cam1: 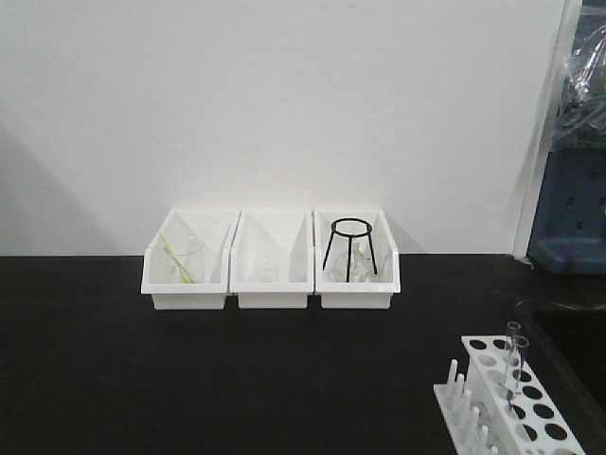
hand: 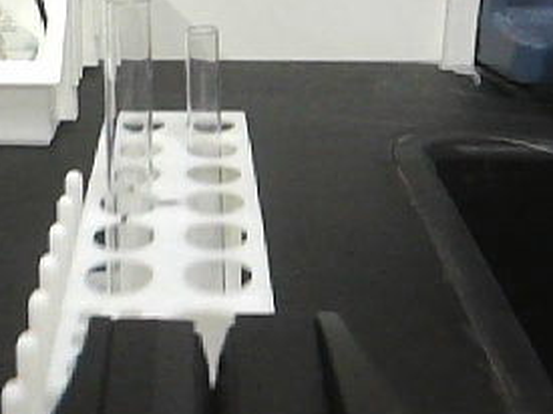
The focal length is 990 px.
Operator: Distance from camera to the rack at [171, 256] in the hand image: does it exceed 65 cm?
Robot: No
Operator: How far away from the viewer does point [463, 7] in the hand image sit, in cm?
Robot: Approx. 87.8 cm
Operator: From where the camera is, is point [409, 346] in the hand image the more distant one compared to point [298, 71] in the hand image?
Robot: No
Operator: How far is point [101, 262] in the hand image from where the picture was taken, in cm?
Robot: Approx. 35.2 cm
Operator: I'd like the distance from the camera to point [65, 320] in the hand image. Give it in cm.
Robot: Approx. 32.1 cm
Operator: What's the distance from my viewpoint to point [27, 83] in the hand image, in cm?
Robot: Approx. 65.2 cm
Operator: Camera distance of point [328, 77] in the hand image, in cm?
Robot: Approx. 85.7 cm
